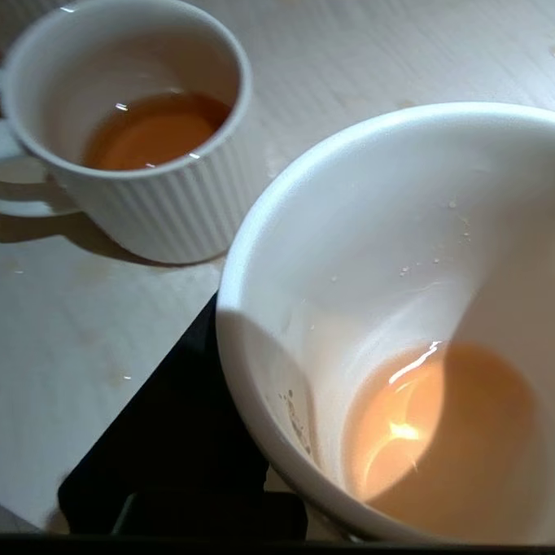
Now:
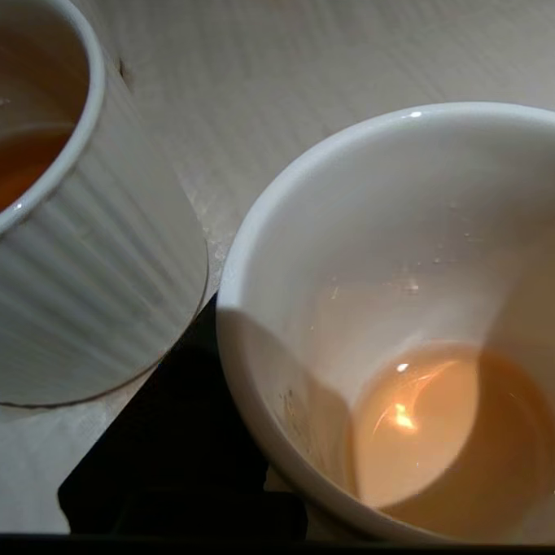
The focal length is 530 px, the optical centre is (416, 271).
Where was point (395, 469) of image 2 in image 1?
hidden
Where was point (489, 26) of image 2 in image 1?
[441, 16]
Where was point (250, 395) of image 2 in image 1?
on the gripper
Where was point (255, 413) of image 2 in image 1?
on the gripper
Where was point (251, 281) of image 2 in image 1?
on the gripper
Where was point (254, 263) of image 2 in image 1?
on the gripper
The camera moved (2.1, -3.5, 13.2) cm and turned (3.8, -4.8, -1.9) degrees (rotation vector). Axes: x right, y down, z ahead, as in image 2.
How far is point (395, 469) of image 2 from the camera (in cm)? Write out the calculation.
Same point in image 1: hidden, so can't triangulate
Depth by eye ≈ 16.0 cm
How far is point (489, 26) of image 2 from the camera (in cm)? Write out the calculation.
Same point in image 1: (441, 16)
Lens distortion: small
Without the rotation = (441, 16) rotated by (-3.8, 4.8, 1.9) degrees = (492, 58)
Disparity in y = 58 - 26 = 32 px
Pixels from centre = 58 - 271 = -213 px
Depth = (focal length × move down - pixels from centre × move ahead) / disparity = (530 × (-3.5) - (-213) × 13.2) / 32 = (-1855 - (-2811.6)) / 32 = 956.6 / 32 = 29.9 cm
